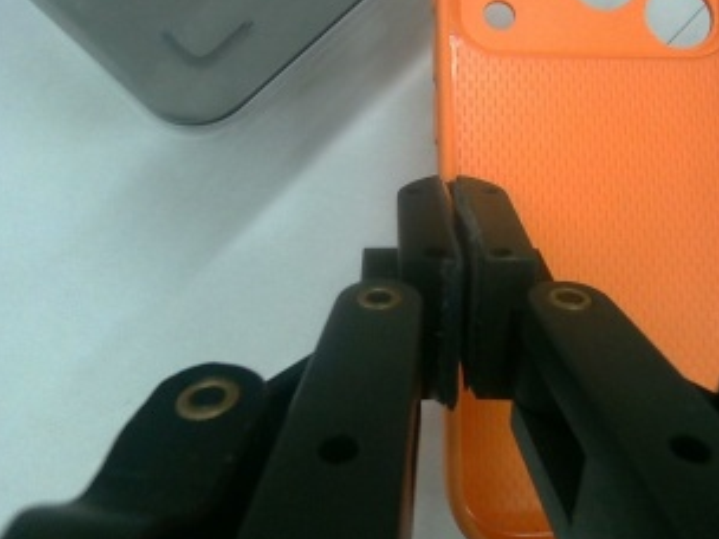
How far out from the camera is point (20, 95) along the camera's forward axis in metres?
0.169

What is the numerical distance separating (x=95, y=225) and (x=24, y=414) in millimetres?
55

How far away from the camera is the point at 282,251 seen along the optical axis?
153 millimetres

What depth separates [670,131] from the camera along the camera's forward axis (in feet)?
0.338

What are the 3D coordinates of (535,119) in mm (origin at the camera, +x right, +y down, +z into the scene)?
(38, -32, 106)

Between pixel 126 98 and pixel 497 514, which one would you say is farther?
pixel 126 98

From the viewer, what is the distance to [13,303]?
0.513ft

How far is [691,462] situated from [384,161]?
121 millimetres

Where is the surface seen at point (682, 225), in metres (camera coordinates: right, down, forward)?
(0.068, -0.009, 0.101)

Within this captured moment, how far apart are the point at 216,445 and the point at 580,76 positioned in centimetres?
10.0

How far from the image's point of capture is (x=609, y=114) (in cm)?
10.5

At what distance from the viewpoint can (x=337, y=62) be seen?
0.531ft

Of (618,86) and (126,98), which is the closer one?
(618,86)

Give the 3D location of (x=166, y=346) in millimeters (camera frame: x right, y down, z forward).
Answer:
(-54, 22, 150)

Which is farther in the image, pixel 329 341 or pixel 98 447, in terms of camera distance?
pixel 98 447

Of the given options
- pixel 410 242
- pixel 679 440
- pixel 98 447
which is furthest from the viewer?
pixel 98 447

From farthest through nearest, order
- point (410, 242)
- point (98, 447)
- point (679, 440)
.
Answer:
point (98, 447) → point (410, 242) → point (679, 440)

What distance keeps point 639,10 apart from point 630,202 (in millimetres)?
45

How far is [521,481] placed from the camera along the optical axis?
0.321 ft

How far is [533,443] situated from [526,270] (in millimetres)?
26

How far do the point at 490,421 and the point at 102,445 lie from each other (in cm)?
10.8

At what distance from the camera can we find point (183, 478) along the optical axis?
52 mm

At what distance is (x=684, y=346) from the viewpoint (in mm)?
101
